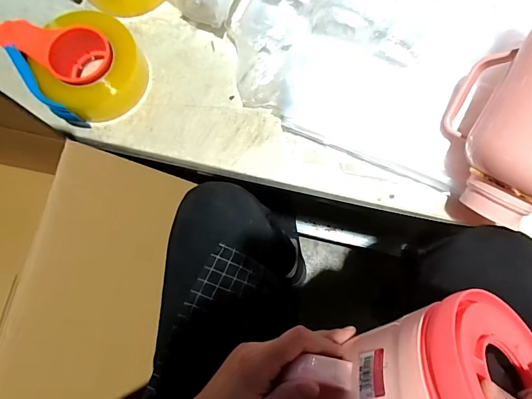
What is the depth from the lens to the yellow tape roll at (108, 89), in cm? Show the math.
Opposite edges: (46, 25), (146, 90)
Real size across the line of sight ≈ 15.4 cm
Apparent size = √((146 − 46)² + (90 − 25)²) = 119 px
Focal length ≈ 370 px
Depth = focal length × real size ÷ apparent size = 370 × 15.4 ÷ 119 = 47.9 cm
